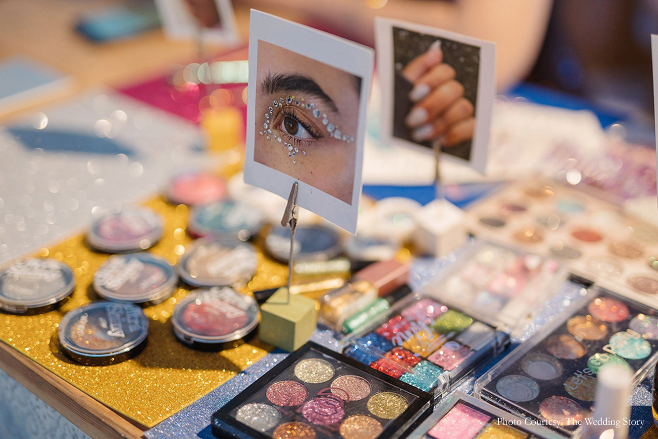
Q1. How distant is the metal photo clip at pixel (293, 223) from the round glitter pot at pixel (103, 333) in cm?
A1. Best guess: 13.1 cm.

Q2. Report the depth value at the metal photo clip at pixel (293, 223). I need it in cm.
A2. The metal photo clip at pixel (293, 223) sits about 61.8 cm away.

Q3. How much distance separates the camera from the round glitter pot at pixel (103, 333) in cm?
A3. 62.1 cm, roughly.

Q4. camera to the polaroid photo of eye at pixel (307, 116) distance pls
I need it in cm.
A4. Roughly 58.6 cm.

Q5. In this picture, how far from the camera is the lip gloss tube at pixel (363, 290) in cm?
A5. Estimated at 65.3 cm.

Q6. What's the distance from my viewpoint to the surface at (364, 281) in cm?
A6. That's 66.2 cm.

Q7. The polaroid photo of eye at pixel (307, 116) from the lip gloss tube at pixel (363, 290), distance in cm?
A7. Straight line: 12.7 cm.

